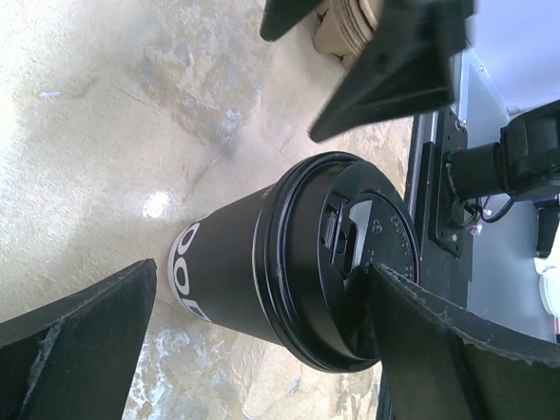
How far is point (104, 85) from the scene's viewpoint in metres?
0.204

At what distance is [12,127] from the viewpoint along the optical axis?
172 millimetres

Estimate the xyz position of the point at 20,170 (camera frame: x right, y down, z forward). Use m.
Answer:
(-0.122, -0.019, 0.172)

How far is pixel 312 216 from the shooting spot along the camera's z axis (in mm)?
129

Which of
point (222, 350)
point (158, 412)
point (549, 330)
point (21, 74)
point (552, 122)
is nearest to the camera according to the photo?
point (21, 74)

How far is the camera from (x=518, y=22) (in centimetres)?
57.5

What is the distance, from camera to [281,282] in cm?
12.8

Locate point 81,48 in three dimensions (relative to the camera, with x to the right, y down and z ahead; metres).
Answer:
(-0.108, -0.087, 0.199)

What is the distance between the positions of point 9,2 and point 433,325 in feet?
0.758

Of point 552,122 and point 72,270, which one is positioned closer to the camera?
point 72,270

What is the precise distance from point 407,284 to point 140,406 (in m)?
0.159

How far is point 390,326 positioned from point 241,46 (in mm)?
238

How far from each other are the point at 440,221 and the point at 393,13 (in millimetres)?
350

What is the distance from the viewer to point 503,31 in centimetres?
59.3

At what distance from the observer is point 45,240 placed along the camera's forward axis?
0.175 meters

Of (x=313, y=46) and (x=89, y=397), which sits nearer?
(x=89, y=397)

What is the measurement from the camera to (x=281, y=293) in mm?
128

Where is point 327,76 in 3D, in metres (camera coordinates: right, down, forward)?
(0.045, -0.126, 0.348)

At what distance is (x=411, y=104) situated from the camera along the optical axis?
0.195 metres

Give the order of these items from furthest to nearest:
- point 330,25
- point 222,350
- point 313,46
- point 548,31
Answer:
point 548,31 → point 313,46 → point 330,25 → point 222,350

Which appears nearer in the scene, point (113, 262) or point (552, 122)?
point (113, 262)

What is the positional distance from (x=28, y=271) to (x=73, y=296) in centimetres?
8.9

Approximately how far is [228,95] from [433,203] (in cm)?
29.1
